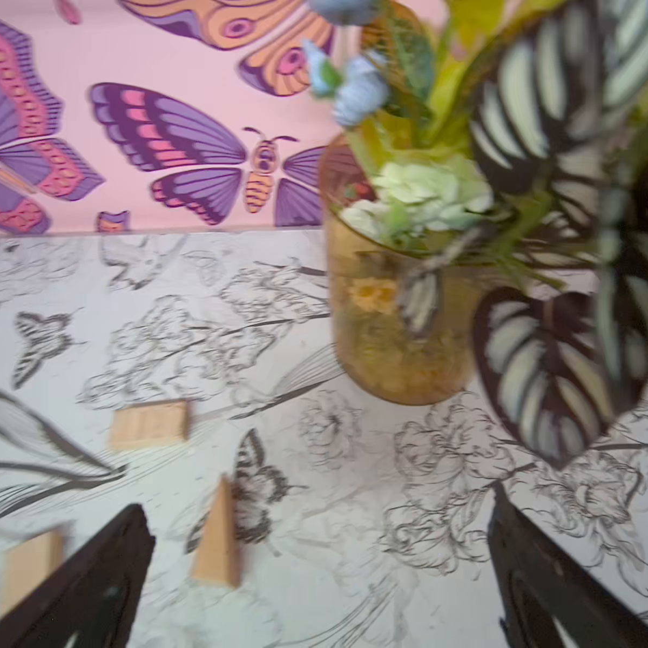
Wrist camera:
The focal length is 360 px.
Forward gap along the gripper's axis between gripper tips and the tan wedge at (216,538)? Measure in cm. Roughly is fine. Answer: 9 cm
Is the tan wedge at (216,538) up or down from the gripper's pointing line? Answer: down
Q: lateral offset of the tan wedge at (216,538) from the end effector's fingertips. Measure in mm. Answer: left: 68 mm
